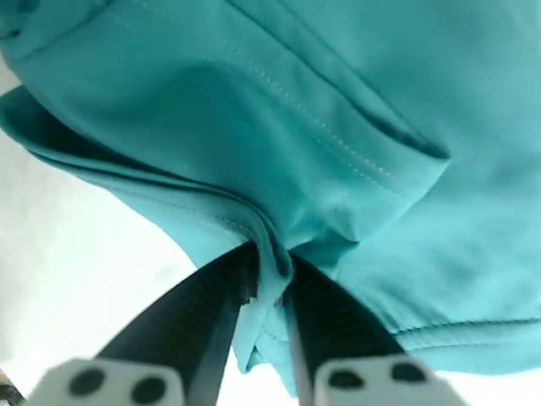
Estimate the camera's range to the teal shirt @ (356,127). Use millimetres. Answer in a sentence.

The distance between the camera and the teal shirt @ (356,127) comes out to 120 mm.

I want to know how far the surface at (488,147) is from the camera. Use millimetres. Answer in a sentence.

From where the picture was taken, the surface at (488,147) is about 118 mm away.

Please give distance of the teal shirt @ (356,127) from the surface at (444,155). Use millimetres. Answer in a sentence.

Measured point to point, the teal shirt @ (356,127) and the surface at (444,155) are 29 mm apart.

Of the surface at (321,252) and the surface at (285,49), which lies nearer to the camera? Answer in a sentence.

Looking at the surface at (321,252) and the surface at (285,49), the camera sits closer to the surface at (285,49).

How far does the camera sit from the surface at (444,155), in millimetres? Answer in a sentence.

From the lens, the surface at (444,155) is about 120 mm away.

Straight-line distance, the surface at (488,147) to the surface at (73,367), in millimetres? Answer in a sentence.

Measured point to point, the surface at (488,147) and the surface at (73,367) are 123 mm apart.

